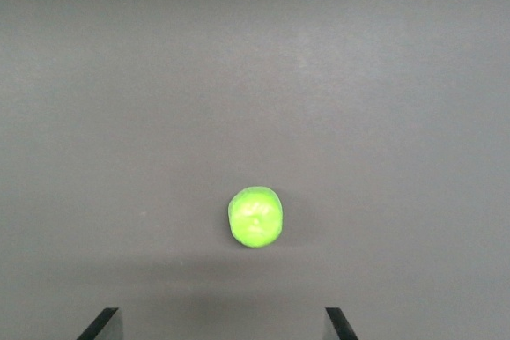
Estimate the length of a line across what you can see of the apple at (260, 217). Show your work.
True size ≈ 6.5 cm
Edges: (228, 217), (283, 217)
Apparent size = 283 - 228 = 55 px
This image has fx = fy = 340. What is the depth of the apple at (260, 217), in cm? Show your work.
Distance from the camera = focal length * true size / apparent size = 340 * 6.5 / 55 = 40.2 cm
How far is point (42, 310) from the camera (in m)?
0.49
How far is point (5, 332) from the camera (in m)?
0.50
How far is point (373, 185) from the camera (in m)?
0.45
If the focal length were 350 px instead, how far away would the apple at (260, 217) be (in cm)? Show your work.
Distance from the camera = focal length * true size / apparent size = 350 * 6.5 / 55 = 41.4 cm
